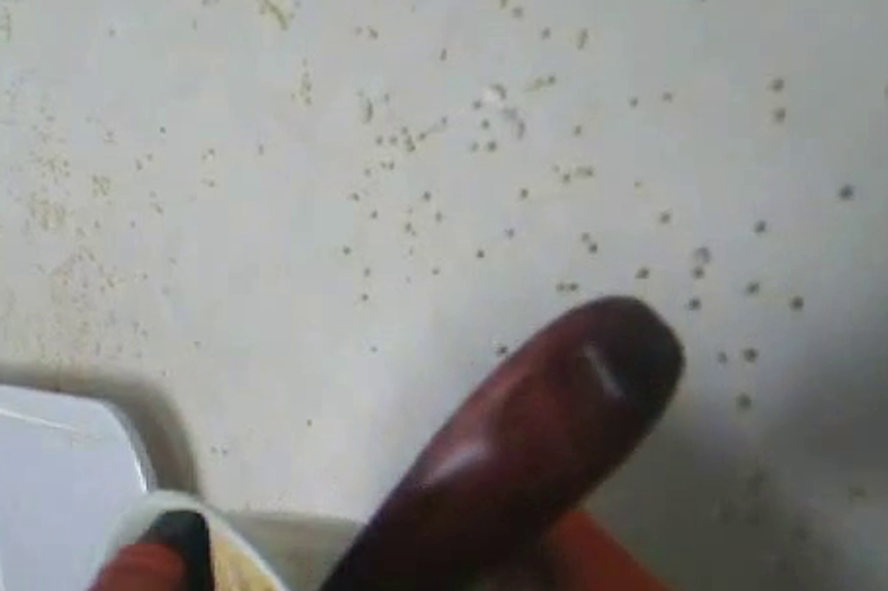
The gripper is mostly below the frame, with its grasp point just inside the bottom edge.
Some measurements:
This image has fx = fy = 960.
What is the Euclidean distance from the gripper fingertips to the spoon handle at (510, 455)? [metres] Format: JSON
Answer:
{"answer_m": 0.039}
